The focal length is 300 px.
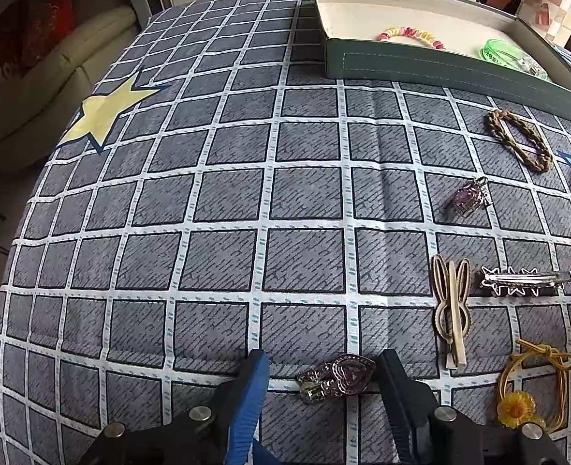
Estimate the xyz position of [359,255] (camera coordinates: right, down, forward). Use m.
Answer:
(0.035, 0.010, 0.139)

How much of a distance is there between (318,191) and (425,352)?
3.86 inches

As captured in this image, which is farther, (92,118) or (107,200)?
(92,118)

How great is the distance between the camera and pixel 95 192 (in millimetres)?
185

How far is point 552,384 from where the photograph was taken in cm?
9.3

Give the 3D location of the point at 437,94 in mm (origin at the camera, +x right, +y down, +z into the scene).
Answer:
(113, -113, 195)

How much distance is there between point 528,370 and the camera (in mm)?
100

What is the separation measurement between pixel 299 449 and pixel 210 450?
0.059 m

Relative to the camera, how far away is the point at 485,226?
0.458ft

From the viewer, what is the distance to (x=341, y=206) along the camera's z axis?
15.4 cm

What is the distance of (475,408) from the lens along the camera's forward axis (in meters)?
0.098

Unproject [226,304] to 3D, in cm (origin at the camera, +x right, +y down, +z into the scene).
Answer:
(-2.8, 3.3, 13.5)

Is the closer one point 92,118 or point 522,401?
point 522,401

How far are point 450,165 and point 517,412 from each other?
0.143 m

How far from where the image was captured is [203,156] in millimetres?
182

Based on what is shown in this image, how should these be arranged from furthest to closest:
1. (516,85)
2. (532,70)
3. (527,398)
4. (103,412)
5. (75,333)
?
(532,70), (516,85), (75,333), (103,412), (527,398)

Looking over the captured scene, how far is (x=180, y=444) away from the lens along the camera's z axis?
59mm

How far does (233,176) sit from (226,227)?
3.4 cm

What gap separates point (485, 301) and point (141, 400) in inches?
7.06

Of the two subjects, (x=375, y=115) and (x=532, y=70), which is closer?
(x=375, y=115)

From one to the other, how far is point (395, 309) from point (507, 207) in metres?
0.100

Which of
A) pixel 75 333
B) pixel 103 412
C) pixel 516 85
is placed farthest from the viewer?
pixel 516 85

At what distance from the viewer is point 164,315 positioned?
0.137 m
